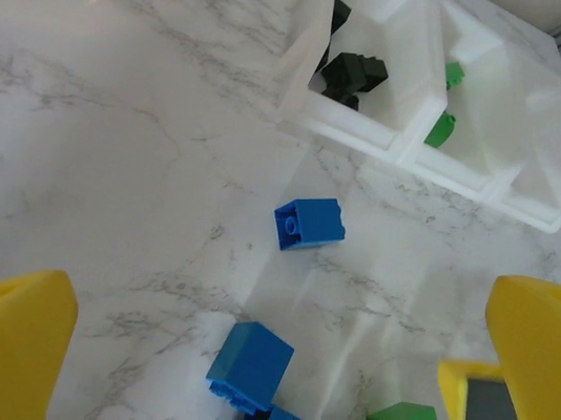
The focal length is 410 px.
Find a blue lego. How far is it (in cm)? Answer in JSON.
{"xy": [307, 223], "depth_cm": 29.2}
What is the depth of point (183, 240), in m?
0.276
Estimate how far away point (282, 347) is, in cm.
25.0
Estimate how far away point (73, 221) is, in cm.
24.6
